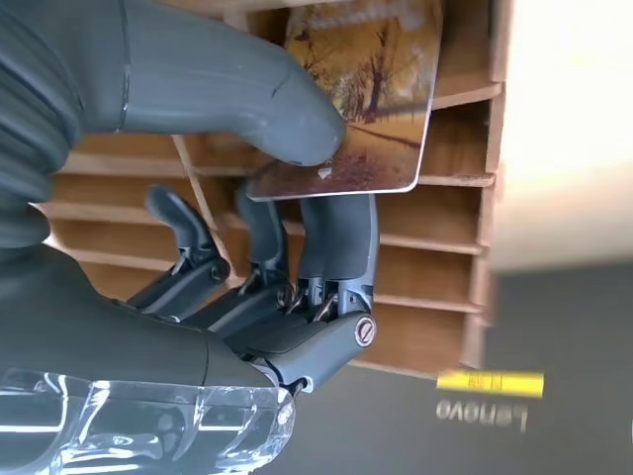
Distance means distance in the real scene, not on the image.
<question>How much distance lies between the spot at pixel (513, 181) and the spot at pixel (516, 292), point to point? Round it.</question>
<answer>~9 cm</answer>
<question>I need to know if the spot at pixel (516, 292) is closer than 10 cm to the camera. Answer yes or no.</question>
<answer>No.</answer>
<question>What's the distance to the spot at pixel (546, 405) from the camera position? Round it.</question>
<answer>Roughly 26 cm.</answer>
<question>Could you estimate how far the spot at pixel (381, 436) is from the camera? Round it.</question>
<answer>The depth is 31 cm.</answer>
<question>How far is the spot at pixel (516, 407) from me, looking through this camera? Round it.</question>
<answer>I'd say 27 cm.</answer>
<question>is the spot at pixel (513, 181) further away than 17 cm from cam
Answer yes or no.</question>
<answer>Yes.</answer>
